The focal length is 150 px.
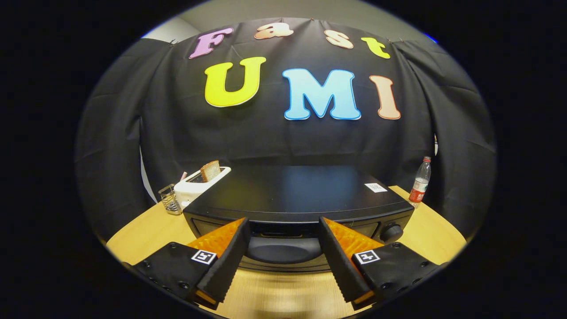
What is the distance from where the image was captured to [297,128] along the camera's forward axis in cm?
60.8

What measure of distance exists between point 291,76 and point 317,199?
0.640 metres

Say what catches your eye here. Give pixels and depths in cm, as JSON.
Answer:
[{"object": "broad dark handle", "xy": [283, 250], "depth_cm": 11.4}, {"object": "small white sticker", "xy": [375, 188], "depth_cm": 21.3}]

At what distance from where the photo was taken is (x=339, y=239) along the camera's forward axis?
0.094 m

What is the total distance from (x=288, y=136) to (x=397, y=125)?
0.606 meters

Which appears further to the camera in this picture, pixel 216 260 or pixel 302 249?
pixel 302 249

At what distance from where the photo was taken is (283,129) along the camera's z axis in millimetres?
608

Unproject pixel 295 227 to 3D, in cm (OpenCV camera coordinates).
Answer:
(0.9, 7.6, 14.3)

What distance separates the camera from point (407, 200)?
16.05 inches

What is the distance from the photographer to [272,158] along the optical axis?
634mm

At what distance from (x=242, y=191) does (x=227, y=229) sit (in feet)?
0.371

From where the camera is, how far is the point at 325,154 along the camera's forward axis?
0.632 metres

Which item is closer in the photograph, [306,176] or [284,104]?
[306,176]

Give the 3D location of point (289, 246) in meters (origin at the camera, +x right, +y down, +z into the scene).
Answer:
(0.003, 0.087, 0.117)

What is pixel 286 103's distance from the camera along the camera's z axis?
585mm

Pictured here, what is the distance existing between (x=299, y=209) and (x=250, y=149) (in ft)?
1.672

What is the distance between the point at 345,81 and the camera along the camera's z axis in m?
0.556

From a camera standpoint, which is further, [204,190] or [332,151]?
[332,151]
